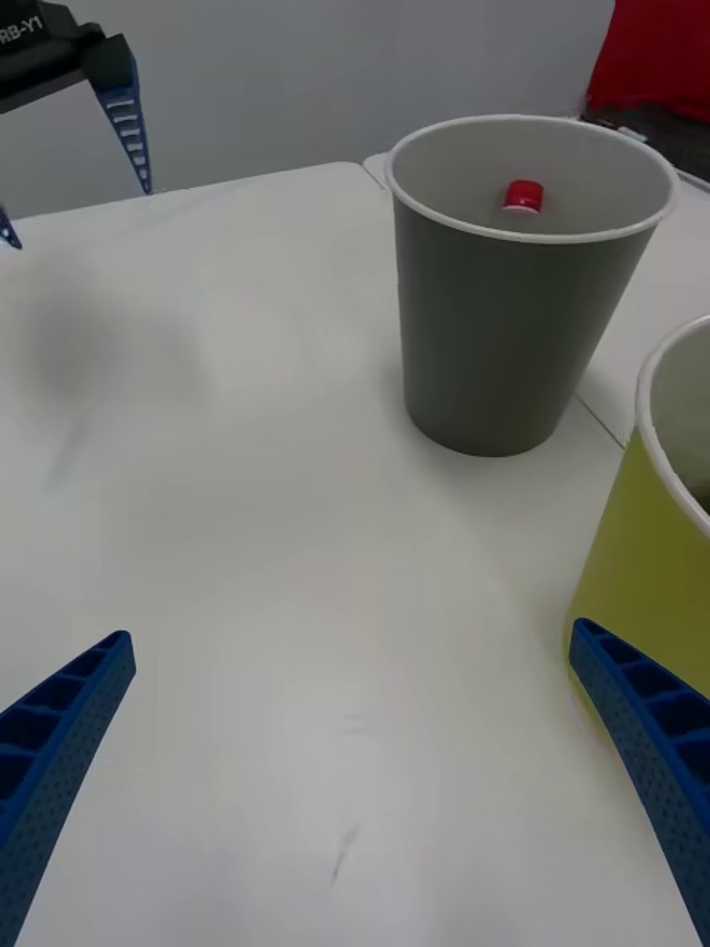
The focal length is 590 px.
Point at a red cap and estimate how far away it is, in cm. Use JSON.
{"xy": [531, 196], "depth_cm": 49.4}
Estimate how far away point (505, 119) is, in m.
0.483
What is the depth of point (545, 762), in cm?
37.2
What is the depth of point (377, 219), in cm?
83.9
